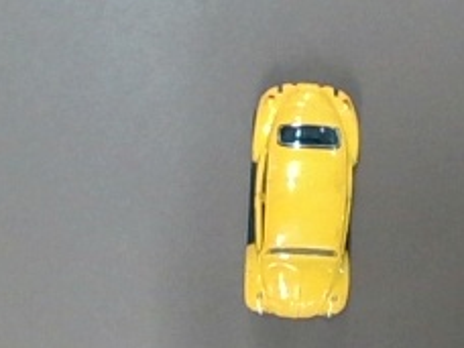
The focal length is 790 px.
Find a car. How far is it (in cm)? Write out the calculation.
Pixel: (300, 200)
Edges: (293, 318), (310, 85)
Apparent size = sqrt((310 - 293)^2 + (318 - 85)^2) = 234 px
Real size: about 10.6 cm
Distance = focal length * real size / apparent size = 790 * 10.6 / 234 = 35.8 cm
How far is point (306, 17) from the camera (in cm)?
35.7
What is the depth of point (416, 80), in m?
0.367
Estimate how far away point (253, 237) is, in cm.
36.7
